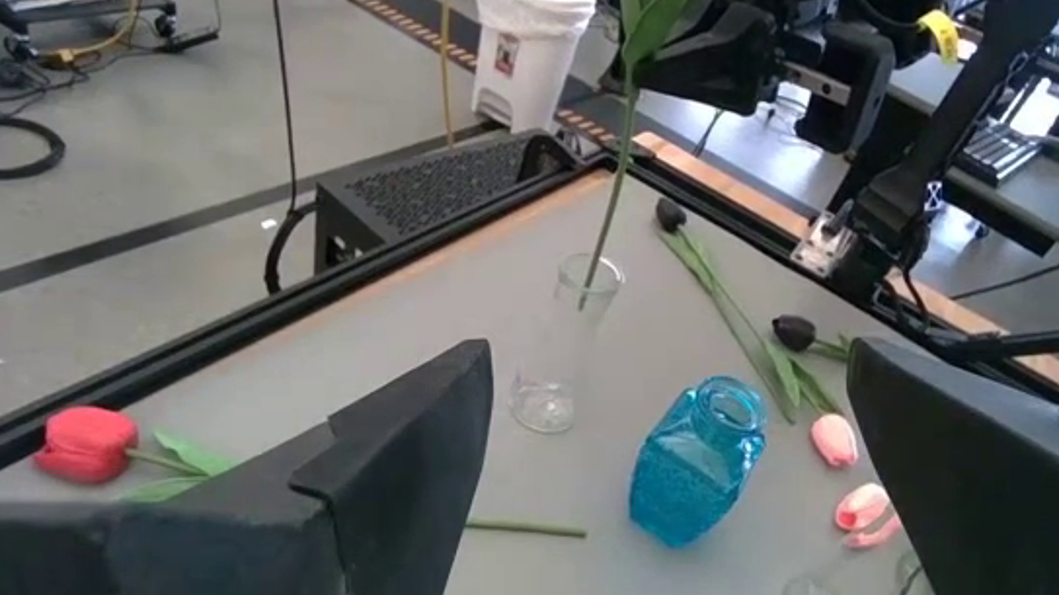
Suppose someone stood far beyond both objects, looking straight back toward the camera. Which would be nearer to them, the pink tulip at (831, 428) or the red tulip at (90, 434)?
A) the red tulip B) the pink tulip
Answer:
B) the pink tulip
Is the green leaf at (178, 445) the wrong answer to 'which is more to the left in this image, the green leaf at (178, 445) or the blue vase at (703, 451)?'
A) no B) yes
Answer:
A) no
Would nudging the green leaf at (178, 445) leftward in the camera's view give it more room from the pink tulip at (831, 428)?
A) no B) yes
Answer:
B) yes
If the camera image is displayed rotated a half-turn, which side, left or right, would the red tulip at (90, 434) be on relative to the pink tulip at (831, 428)?
A) right B) left
Answer:
A) right
